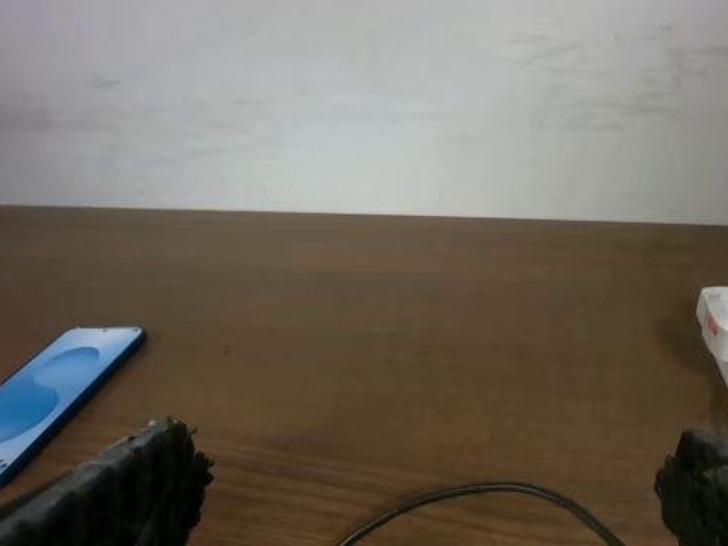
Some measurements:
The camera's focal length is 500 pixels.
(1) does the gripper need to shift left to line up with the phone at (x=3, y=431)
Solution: Yes
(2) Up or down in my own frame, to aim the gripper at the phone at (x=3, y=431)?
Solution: Down
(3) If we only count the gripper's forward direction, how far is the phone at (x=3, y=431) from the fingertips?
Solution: Roughly 7.2 in
